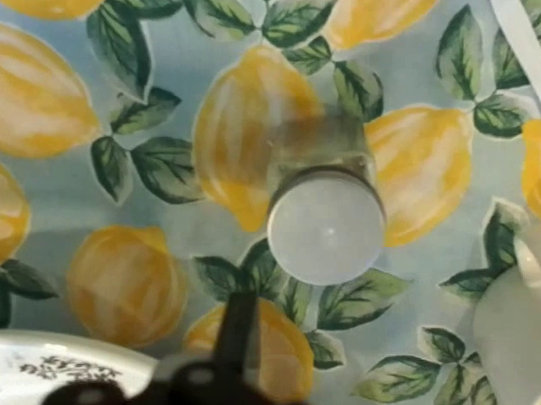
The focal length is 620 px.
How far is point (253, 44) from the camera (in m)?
0.298
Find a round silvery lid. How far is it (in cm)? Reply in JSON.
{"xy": [327, 216], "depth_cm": 22.1}
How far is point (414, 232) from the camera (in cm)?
33.5
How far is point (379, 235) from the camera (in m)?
0.225
